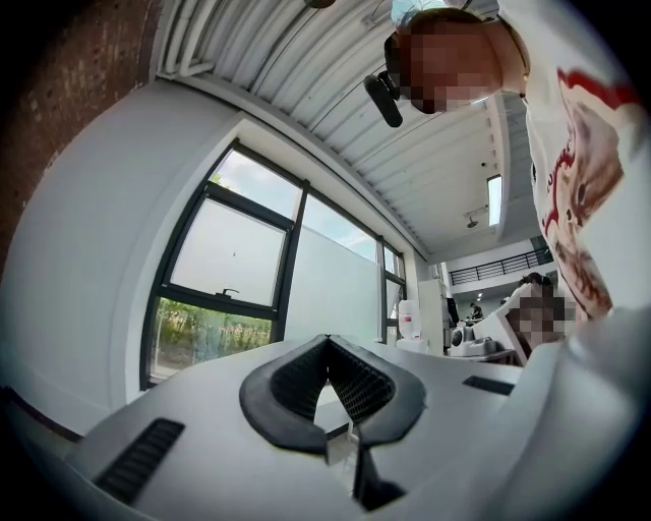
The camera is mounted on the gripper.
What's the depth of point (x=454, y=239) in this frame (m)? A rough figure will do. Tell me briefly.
Around 3.2 m.
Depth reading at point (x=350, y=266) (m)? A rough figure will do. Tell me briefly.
That's 2.1 m.
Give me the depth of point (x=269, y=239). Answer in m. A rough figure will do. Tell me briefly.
Looks like 1.4 m.
